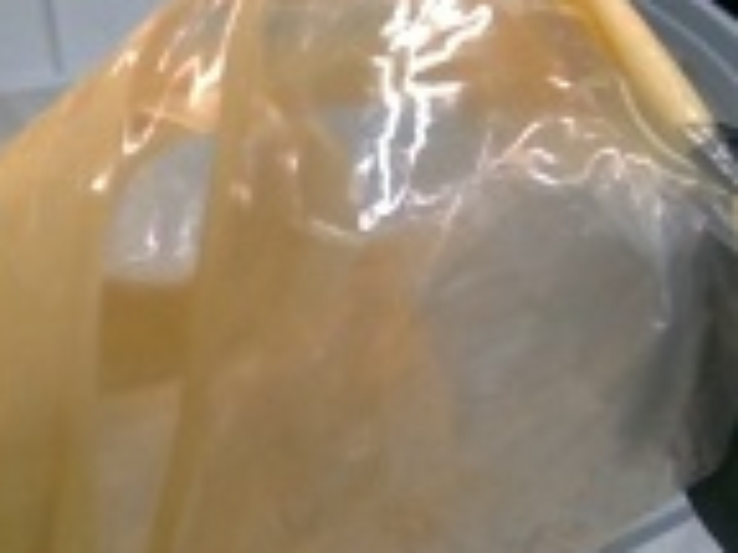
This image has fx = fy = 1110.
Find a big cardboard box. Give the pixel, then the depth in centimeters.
Big cardboard box not visible.
